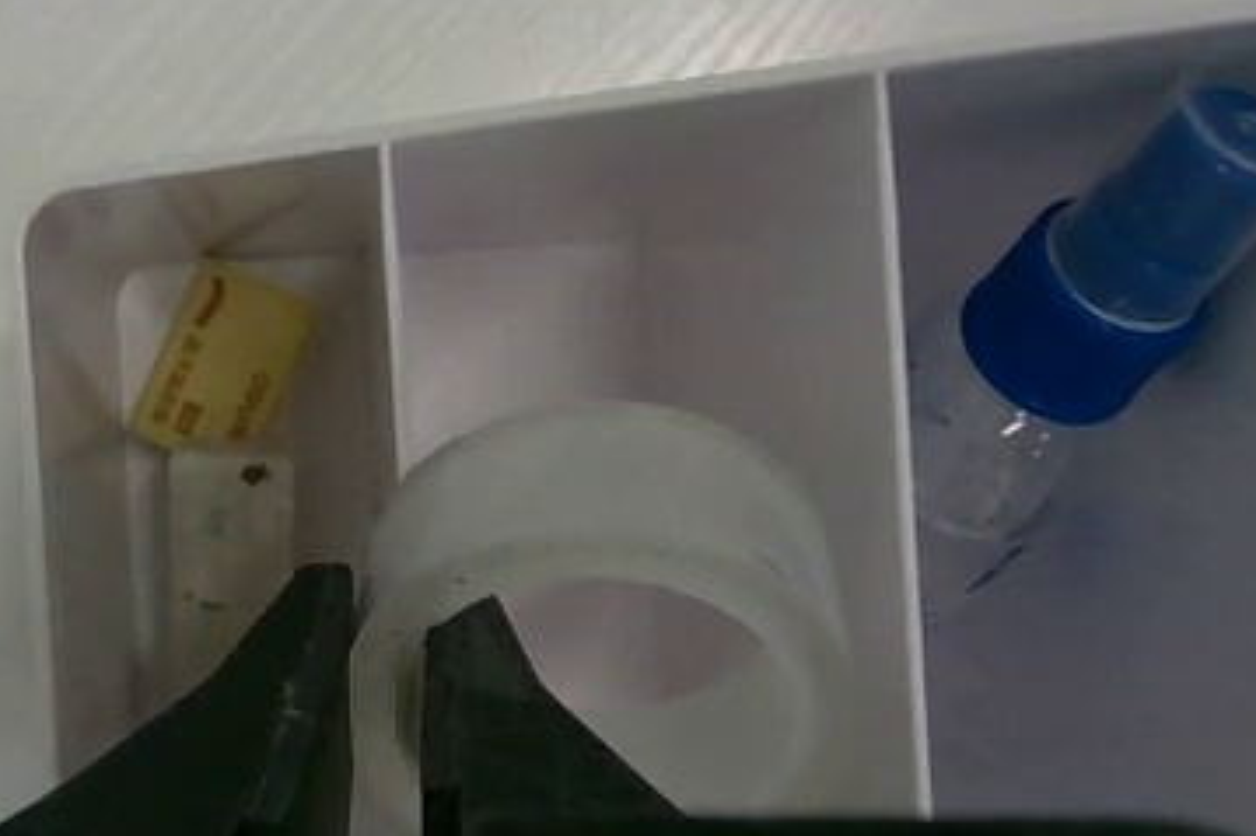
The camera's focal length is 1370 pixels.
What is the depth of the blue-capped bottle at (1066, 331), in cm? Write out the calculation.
Actual size ~ 2.1 cm
Opposite edges: (992, 271), (1139, 390)
Apparent size = sqrt((1139 - 992)**2 + (390 - 271)**2) = 189 px
Depth = focal length * actual size / apparent size = 1370 * 2.1 / 189 = 15.2 cm
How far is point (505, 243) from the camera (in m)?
0.24
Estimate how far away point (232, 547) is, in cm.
22.0
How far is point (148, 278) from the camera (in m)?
0.24
